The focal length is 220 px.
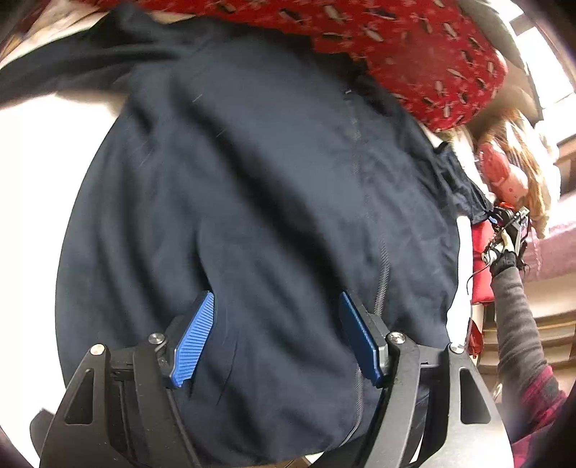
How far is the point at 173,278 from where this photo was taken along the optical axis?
12.3 centimetres

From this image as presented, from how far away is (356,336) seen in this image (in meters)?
0.087

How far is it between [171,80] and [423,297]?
1.132 ft

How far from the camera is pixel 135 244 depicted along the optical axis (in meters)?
0.116

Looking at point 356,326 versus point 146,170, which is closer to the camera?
point 356,326

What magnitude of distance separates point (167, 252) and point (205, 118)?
10.3cm

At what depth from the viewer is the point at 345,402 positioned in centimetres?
16.5

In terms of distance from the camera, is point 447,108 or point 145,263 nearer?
point 145,263

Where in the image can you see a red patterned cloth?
(414,47)

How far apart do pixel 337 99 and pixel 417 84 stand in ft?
0.880

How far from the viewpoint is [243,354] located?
5.27 inches

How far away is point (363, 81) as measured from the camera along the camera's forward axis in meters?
0.271

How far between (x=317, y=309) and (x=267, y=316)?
1.54 inches

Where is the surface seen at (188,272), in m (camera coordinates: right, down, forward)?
(-0.056, 0.022, 0.129)

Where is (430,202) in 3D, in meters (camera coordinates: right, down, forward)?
(0.211, -0.048, 0.255)

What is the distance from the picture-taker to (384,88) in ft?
0.910

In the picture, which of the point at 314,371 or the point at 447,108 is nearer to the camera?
the point at 314,371

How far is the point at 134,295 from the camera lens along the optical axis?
0.362 ft
